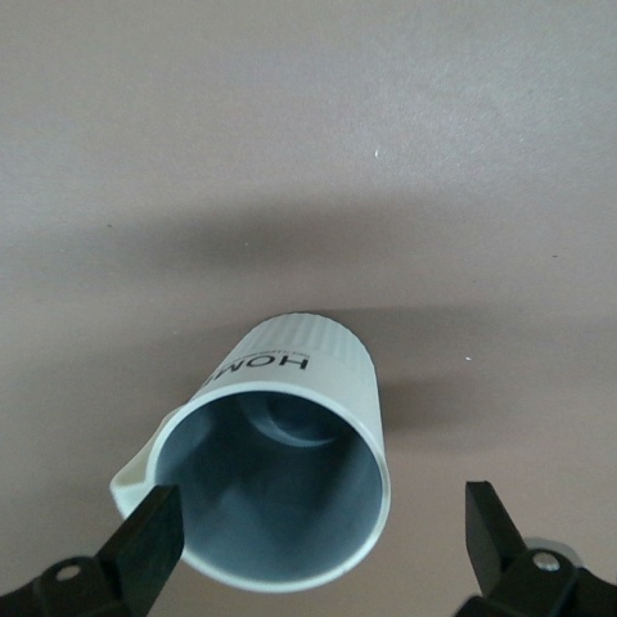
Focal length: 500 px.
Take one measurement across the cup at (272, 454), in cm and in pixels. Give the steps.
Real size ≈ 7.7 cm
Edges: (198, 390), (375, 542)
Size in the image = sqrt((375 - 198)^2 + (542 - 390)^2) = 233 px
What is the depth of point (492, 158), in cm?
22.9
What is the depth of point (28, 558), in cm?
29.7
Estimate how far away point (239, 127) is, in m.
0.229
